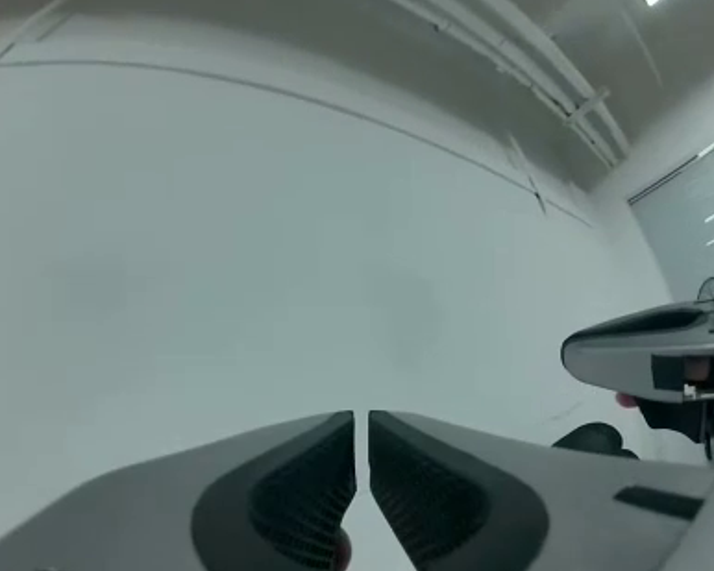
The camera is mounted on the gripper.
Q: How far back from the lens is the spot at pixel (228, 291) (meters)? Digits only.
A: 0.518
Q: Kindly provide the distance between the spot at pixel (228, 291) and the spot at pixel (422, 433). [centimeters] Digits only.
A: 51.3
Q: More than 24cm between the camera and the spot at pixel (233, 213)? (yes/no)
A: Yes.
